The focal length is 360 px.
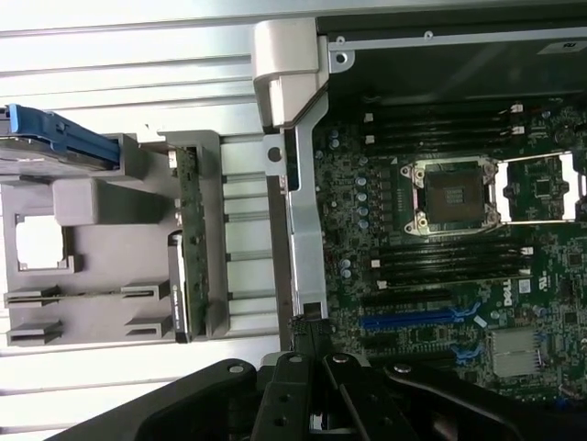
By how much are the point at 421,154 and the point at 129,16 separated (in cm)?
32.1

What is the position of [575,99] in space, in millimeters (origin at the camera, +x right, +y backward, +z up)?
(279, -353, 123)

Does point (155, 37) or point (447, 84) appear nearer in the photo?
point (447, 84)

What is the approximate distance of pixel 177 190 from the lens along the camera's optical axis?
361mm

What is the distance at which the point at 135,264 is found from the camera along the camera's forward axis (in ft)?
1.19

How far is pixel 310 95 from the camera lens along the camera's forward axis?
0.661 feet

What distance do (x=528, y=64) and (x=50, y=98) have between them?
432mm

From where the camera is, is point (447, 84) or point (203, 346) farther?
point (203, 346)

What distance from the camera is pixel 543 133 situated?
354 millimetres

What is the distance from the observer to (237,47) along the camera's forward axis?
0.36 metres

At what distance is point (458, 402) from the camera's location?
0.286ft

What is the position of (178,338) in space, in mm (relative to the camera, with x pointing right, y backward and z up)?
(-94, -296, -93)

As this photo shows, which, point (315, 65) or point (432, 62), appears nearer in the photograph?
point (315, 65)

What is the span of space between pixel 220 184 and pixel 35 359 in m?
0.27

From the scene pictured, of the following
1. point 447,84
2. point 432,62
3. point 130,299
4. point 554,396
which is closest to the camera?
point 432,62

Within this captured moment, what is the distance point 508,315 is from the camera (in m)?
0.36

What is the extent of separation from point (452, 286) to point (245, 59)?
307 mm

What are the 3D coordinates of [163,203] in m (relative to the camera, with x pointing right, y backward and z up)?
(-0.129, -0.362, 0.021)

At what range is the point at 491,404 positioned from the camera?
0.08 metres

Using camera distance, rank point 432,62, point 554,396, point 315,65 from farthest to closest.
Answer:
1. point 554,396
2. point 432,62
3. point 315,65

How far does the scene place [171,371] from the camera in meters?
0.37

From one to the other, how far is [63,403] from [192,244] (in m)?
0.24

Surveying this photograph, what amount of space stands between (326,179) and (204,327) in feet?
0.58
